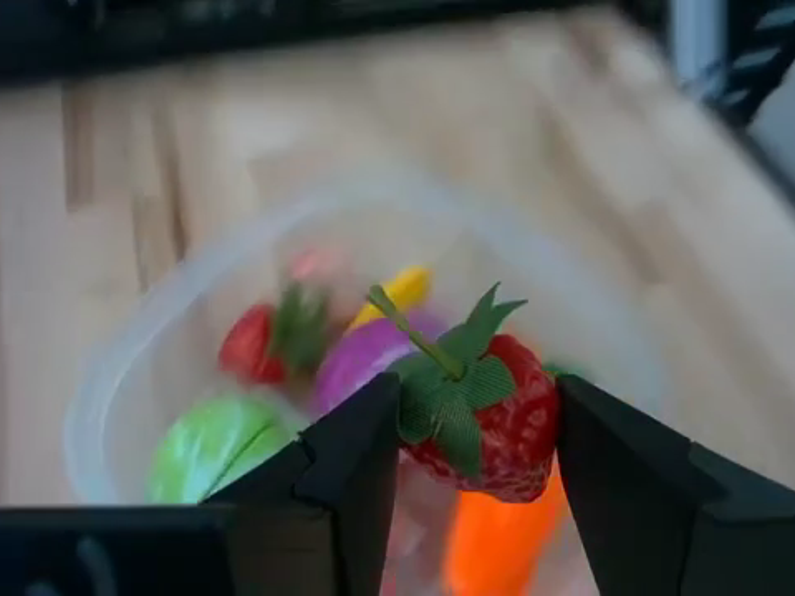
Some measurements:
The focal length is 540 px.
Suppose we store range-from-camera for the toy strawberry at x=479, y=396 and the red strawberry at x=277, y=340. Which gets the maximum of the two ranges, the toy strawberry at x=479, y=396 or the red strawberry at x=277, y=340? The red strawberry
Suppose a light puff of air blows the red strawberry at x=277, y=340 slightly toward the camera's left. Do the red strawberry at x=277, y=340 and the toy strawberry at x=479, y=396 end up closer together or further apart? Further apart
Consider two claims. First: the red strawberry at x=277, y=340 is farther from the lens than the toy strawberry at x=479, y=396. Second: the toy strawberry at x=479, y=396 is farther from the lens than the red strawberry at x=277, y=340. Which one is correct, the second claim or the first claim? The first claim
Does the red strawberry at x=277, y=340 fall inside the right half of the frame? No
